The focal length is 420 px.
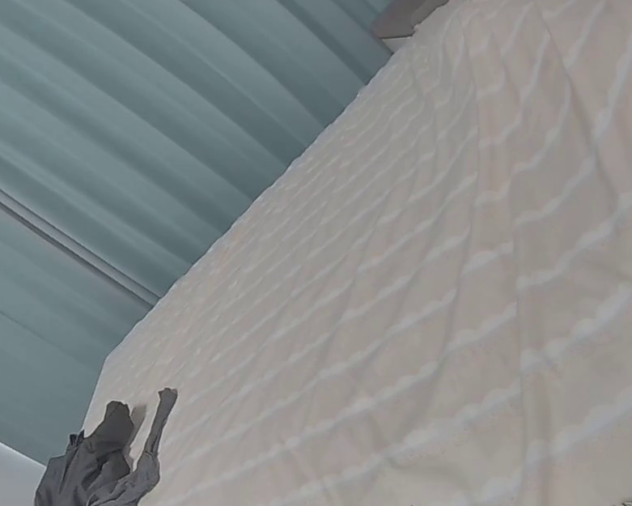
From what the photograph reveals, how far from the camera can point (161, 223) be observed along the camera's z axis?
1629mm

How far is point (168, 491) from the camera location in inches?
24.68

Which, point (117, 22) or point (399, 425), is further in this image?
point (117, 22)

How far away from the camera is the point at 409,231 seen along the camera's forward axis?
2.091 feet

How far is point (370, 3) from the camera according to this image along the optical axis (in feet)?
4.817

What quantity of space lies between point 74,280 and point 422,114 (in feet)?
5.052

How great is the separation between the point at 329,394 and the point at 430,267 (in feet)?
0.679

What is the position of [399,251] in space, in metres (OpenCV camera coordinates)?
(0.121, -0.003, 0.622)

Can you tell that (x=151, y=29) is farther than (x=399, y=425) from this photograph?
Yes

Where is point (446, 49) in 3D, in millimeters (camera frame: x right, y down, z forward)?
(254, -376, 771)

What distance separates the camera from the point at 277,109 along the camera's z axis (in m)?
1.525

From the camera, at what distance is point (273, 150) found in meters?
1.588

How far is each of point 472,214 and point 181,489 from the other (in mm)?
610

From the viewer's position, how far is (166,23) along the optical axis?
1312 mm

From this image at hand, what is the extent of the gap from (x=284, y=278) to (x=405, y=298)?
35.1cm

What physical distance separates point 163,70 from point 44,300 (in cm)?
115.4

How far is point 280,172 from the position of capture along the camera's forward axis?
64.15 inches

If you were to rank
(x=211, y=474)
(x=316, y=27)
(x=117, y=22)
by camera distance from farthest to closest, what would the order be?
1. (x=316, y=27)
2. (x=117, y=22)
3. (x=211, y=474)

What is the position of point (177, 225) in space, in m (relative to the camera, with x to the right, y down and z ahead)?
(-0.553, -0.120, 1.646)

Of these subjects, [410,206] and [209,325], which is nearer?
[410,206]

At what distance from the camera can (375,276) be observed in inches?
24.65

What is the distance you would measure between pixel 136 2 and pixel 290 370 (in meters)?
1.336

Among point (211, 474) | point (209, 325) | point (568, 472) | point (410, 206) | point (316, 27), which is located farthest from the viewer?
point (316, 27)
